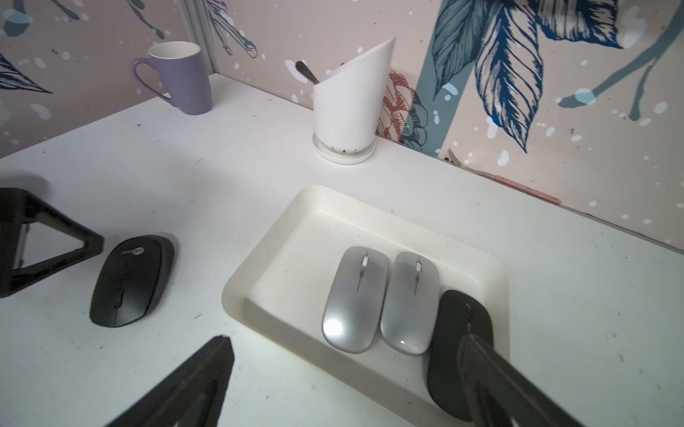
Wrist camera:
the point at [388, 46] camera depth = 32.6 centimetres.
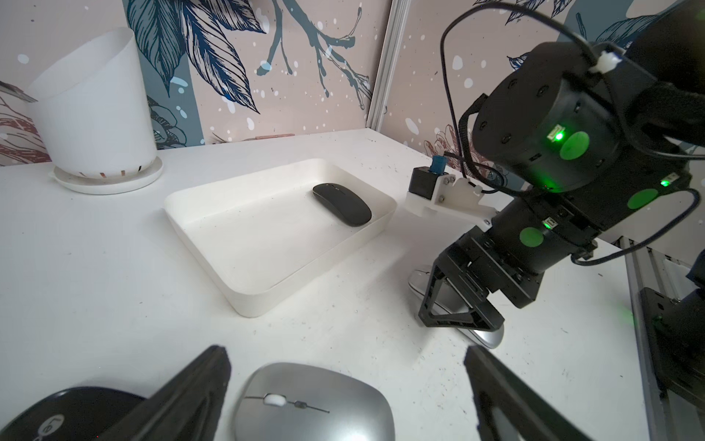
the point at [332, 425] camera depth = 16.4 centimetres.
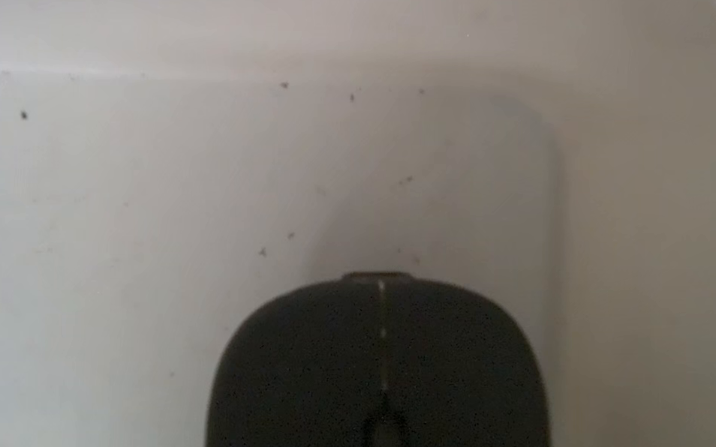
the point at [437, 149] camera depth = 10.5 centimetres.
